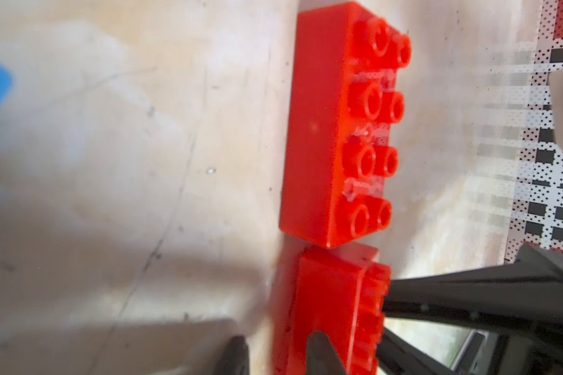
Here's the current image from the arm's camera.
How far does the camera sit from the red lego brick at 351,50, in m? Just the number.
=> 0.086
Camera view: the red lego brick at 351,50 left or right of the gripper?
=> right
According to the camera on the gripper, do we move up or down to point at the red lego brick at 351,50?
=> up
